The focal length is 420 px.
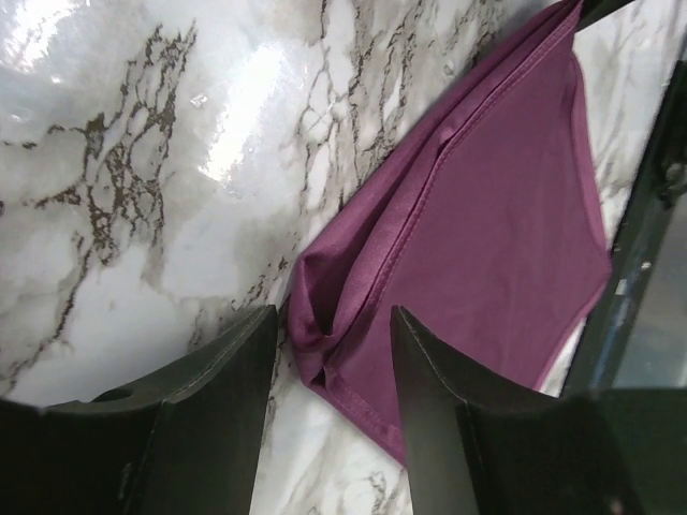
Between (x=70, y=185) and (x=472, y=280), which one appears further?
(x=472, y=280)

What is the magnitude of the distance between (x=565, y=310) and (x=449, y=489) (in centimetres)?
30.0

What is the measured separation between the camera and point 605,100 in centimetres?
30.9

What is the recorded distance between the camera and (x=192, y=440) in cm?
7.3

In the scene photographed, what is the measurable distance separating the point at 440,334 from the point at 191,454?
0.559 ft

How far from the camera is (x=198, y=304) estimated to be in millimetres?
136

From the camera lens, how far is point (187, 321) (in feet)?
0.442

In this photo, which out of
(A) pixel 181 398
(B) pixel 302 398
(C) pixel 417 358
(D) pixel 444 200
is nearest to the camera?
(A) pixel 181 398

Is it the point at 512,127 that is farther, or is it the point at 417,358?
the point at 512,127

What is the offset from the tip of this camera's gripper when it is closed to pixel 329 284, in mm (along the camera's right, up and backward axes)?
(0, 10, -18)

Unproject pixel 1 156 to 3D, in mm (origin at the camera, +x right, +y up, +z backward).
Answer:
(-81, 25, -98)

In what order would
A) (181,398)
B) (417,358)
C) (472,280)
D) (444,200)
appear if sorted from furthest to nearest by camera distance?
(472,280) > (444,200) > (417,358) > (181,398)

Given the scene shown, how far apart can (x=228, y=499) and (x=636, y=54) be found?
0.409 metres

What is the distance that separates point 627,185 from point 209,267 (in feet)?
1.270

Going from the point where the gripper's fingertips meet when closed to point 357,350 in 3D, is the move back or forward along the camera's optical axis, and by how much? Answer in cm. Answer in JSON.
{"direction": "forward", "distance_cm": 2.7}

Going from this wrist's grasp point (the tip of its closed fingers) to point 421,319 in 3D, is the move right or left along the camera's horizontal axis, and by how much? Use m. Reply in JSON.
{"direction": "right", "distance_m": 0.044}

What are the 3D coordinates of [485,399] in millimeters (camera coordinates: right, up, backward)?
(23, -23, -69)

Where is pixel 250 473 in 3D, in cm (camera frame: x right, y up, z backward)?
(-2.6, -5.7, -11.4)

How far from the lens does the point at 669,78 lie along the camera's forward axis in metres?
0.390

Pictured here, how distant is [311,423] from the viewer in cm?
17.9

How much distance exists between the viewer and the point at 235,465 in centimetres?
9.9

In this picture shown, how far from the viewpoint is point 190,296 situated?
0.134m

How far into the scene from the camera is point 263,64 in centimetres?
13.4

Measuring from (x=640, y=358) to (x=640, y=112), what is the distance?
0.312 meters

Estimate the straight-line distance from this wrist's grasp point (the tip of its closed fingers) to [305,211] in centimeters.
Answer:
3.9

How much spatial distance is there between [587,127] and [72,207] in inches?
11.90

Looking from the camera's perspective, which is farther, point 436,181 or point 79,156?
point 436,181
